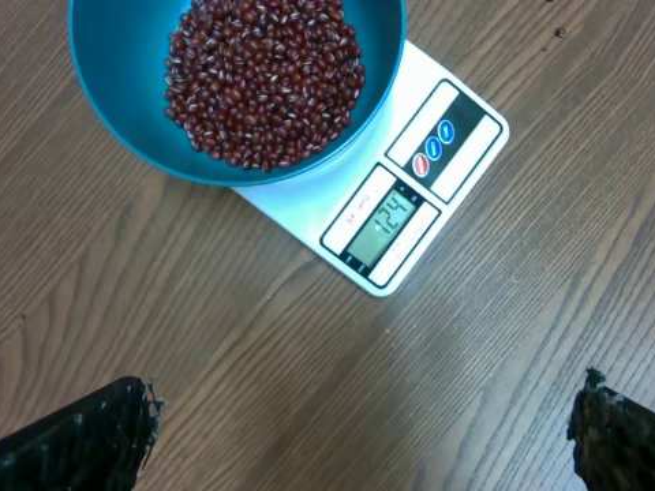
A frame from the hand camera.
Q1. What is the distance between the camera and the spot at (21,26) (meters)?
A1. Close to 0.342 m.

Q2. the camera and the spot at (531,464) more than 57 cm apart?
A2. Nope

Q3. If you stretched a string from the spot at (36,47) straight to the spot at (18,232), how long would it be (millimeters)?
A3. My estimate is 136 mm.

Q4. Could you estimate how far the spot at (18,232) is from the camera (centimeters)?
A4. That's 33.6 cm.

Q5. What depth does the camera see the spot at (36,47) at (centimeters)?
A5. About 34.1 cm from the camera.

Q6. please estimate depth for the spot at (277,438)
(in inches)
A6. Close to 12.4 in.

